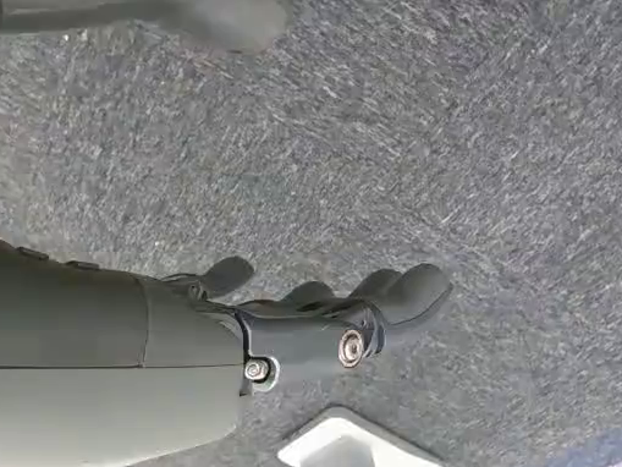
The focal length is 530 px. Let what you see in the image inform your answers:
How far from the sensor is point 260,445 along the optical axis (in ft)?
4.122

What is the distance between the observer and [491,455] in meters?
1.116

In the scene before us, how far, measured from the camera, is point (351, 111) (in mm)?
712

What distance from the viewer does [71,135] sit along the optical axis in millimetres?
821

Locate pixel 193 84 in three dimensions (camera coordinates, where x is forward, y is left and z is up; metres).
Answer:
(0.730, 0.164, 0.208)

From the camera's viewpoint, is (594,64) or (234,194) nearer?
(594,64)

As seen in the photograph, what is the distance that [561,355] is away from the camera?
2.990 ft

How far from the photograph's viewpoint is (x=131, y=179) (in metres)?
0.850

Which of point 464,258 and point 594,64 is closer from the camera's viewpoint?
point 594,64

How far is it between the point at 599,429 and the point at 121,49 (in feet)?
3.478

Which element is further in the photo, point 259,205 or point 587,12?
point 259,205

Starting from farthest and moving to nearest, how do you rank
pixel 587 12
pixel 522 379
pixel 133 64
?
pixel 522 379 > pixel 133 64 > pixel 587 12

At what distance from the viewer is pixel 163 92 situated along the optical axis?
745 mm

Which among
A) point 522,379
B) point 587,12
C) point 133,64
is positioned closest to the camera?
point 587,12

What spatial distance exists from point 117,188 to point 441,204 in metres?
0.520

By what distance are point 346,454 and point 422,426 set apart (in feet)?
0.556

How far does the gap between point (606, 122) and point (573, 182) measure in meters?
0.091

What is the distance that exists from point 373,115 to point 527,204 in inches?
10.03

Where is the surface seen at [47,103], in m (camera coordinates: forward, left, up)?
(0.791, 0.403, 0.199)

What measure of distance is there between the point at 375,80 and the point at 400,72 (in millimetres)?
32

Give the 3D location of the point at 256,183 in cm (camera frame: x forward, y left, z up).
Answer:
(81.2, 8.5, 7.6)

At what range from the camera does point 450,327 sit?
3.015ft

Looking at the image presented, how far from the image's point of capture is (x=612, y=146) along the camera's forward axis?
676mm
